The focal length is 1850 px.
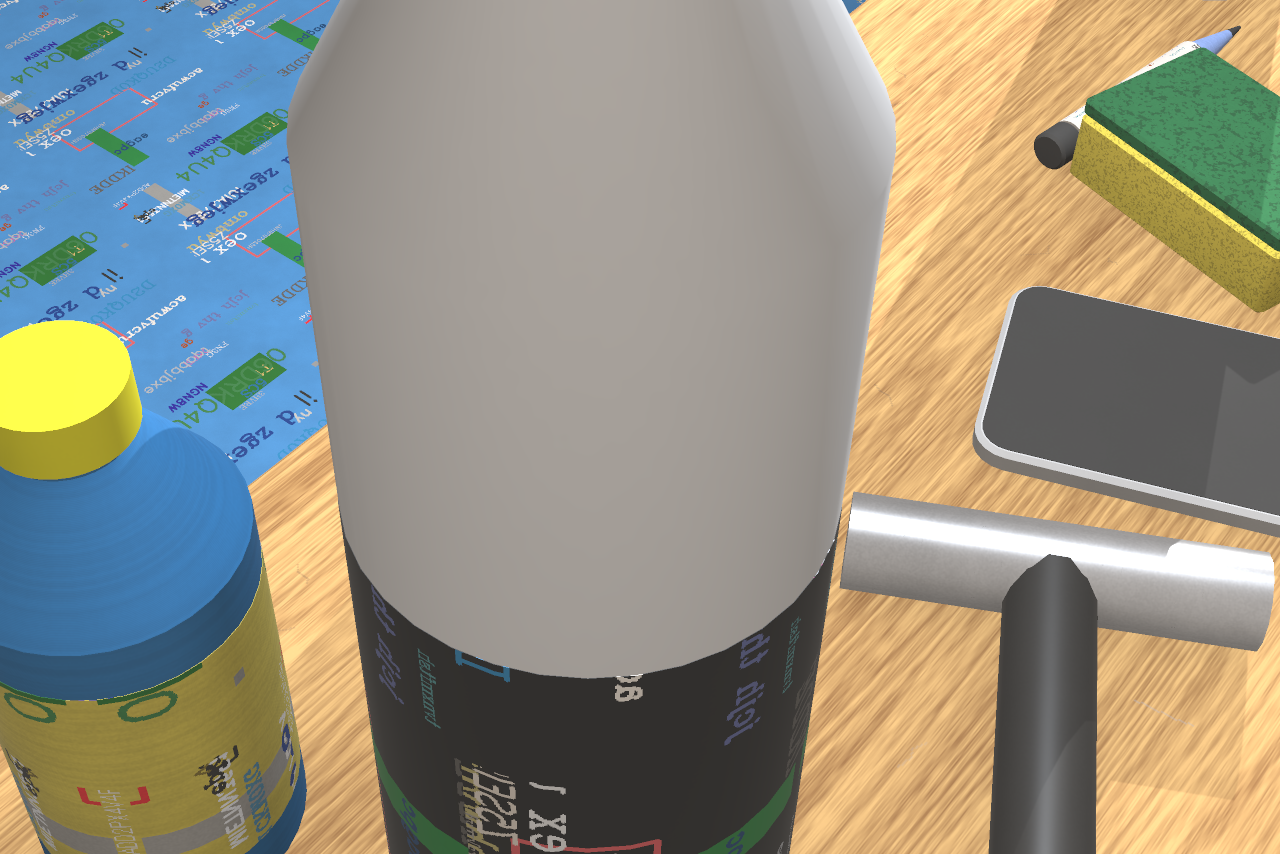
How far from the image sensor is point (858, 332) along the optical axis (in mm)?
274

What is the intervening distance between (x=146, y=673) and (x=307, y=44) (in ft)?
5.35

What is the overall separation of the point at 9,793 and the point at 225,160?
1.39m

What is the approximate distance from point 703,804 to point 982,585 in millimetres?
176

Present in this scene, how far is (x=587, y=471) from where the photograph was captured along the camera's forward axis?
0.26m

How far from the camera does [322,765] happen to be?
463 millimetres

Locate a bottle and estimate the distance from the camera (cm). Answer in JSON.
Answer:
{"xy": [133, 619], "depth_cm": 36.0}

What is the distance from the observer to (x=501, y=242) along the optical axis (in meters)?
0.24

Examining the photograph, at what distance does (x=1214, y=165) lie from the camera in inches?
23.11

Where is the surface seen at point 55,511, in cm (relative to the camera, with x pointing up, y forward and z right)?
(-1.6, 35.2, -11.1)

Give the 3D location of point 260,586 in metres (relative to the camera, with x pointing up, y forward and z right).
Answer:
(-0.034, 0.391, -0.080)

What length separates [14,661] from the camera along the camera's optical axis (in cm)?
36.2

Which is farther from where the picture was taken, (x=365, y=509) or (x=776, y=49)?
(x=365, y=509)

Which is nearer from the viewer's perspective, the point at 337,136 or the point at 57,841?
the point at 337,136

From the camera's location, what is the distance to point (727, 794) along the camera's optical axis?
0.33 m

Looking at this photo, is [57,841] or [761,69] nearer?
[761,69]

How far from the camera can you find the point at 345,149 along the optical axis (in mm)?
246

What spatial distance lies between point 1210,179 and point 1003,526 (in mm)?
164
